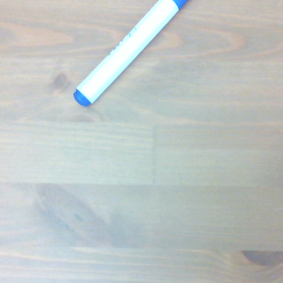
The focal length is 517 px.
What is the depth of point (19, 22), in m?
0.38
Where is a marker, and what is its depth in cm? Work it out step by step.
Pixel: (133, 42)
Edges: (132, 30), (147, 45)
Apparent size = sqrt((147 - 132)^2 + (45 - 30)^2) = 21 px
Real size ≈ 1.5 cm
Depth = focal length * real size / apparent size = 517 * 1.5 / 21 = 36.9 cm
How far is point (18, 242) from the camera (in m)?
0.38
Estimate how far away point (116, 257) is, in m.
0.38
